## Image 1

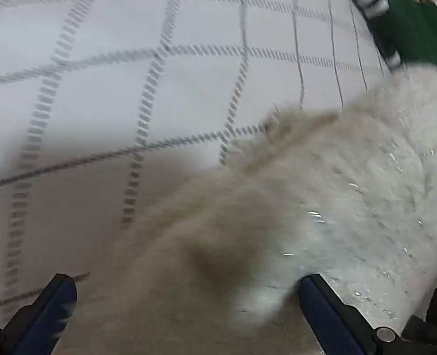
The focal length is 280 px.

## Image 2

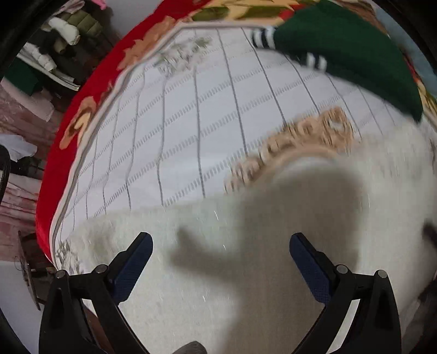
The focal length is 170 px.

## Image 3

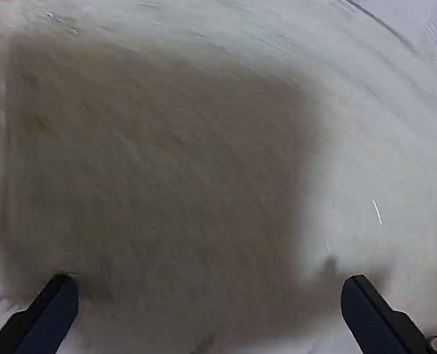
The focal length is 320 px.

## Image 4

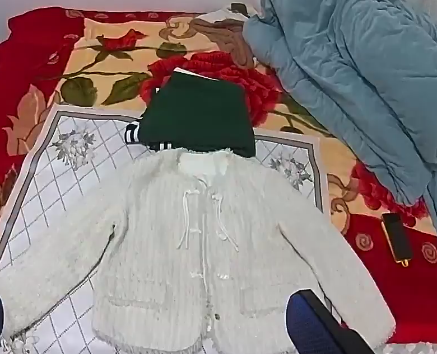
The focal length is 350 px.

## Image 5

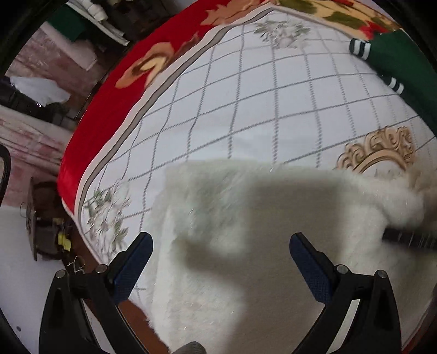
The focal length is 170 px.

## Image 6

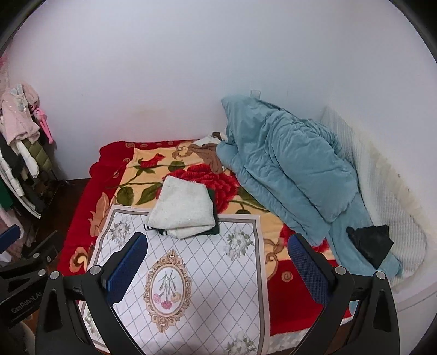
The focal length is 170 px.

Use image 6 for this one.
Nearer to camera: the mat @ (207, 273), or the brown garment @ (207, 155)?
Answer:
mat
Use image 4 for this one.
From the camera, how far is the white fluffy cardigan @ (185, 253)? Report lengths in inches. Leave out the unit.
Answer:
30.8
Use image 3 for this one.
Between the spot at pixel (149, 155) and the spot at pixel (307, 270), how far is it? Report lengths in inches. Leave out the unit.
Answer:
2.8
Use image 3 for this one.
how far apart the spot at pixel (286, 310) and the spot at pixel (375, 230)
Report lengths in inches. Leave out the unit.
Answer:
1.9
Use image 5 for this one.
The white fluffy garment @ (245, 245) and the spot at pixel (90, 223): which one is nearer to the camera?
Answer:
white fluffy garment @ (245, 245)
